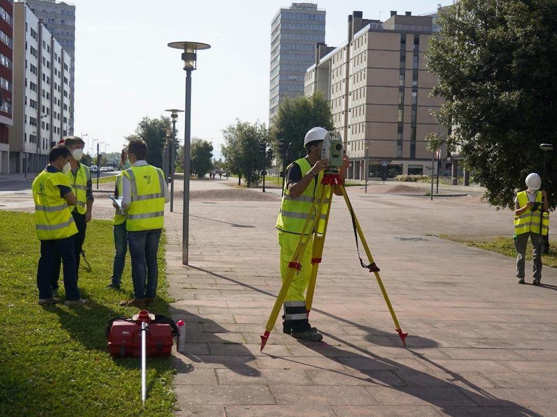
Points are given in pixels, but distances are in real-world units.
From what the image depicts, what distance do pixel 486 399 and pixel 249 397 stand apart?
1.61m

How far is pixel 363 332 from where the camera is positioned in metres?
6.35

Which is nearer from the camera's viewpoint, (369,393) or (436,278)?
(369,393)

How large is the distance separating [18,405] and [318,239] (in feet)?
10.0

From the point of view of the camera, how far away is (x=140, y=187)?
277 inches

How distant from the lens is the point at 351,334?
6244 mm

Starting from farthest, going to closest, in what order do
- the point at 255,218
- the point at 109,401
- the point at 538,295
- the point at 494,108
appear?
the point at 255,218 → the point at 494,108 → the point at 538,295 → the point at 109,401

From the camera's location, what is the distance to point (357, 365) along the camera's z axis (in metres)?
5.16

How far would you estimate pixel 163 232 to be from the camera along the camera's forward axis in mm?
16144

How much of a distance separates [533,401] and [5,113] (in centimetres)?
7563

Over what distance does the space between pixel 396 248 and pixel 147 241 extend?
359 inches

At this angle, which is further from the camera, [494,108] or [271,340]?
[494,108]

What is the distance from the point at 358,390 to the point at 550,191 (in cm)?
1123

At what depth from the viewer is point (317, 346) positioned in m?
5.70

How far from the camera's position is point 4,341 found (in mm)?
5150

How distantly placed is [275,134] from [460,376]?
7228cm

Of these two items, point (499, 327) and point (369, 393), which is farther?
point (499, 327)

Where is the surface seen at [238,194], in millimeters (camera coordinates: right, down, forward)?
(-2419, -846, 40188)

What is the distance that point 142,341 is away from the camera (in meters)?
4.72

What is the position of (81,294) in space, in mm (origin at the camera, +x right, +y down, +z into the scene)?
(-2201, 965, 7367)

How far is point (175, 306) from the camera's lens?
283 inches

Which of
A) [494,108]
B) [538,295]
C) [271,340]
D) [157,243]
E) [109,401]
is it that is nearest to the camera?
[109,401]

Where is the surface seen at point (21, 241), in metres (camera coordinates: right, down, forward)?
(-4.68, 0.60, 12.04)
